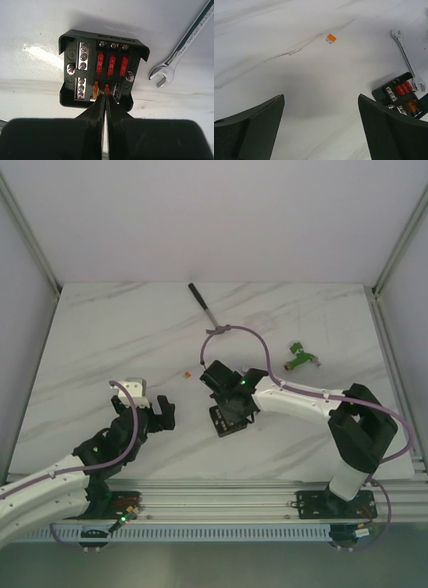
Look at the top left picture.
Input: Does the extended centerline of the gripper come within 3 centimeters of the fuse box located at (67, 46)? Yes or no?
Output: No
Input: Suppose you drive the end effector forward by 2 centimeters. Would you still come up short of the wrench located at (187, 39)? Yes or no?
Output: Yes
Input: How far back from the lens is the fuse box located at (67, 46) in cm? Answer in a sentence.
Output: The photo places the fuse box located at (67, 46) at a depth of 13.6 centimeters.
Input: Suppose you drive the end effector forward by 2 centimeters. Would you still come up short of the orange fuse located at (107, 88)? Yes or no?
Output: No
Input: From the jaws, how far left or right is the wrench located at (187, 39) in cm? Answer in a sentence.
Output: The off-center distance of the wrench located at (187, 39) from the gripper centerline is 10.1 centimeters right.
